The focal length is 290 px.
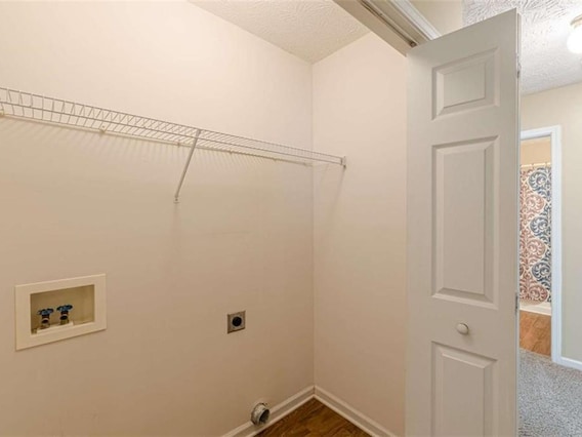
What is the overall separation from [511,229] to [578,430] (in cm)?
164

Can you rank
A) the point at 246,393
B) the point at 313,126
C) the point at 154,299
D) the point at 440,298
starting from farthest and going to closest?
1. the point at 313,126
2. the point at 246,393
3. the point at 154,299
4. the point at 440,298

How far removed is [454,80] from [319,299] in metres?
1.57

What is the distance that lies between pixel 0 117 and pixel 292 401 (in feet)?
7.03

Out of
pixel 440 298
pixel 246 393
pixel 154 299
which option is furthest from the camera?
pixel 246 393

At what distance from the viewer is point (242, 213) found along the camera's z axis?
1751 mm

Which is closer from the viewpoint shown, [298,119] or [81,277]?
[81,277]

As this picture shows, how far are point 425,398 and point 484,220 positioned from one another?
2.64 ft

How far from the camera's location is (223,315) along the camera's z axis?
167 cm

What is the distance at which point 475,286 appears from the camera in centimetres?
105

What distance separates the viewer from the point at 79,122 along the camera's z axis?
4.07ft

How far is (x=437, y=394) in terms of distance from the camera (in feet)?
3.86

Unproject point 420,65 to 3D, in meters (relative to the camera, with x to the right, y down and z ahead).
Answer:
(0.56, -0.66, 1.20)

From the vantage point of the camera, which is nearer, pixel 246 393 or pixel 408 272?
pixel 408 272

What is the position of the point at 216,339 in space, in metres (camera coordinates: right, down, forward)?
(-0.42, 0.68, 1.64)

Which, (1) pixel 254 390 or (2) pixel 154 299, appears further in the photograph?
(1) pixel 254 390

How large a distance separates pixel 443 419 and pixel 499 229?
820 millimetres

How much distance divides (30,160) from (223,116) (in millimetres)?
896

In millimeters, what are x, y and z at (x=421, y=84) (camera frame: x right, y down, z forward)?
(565, -575, 1203)

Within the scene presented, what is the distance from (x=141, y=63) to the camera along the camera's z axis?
1401 millimetres

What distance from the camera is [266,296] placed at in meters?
1.86

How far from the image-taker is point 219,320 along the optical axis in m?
1.65

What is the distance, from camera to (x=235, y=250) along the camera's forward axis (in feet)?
5.64
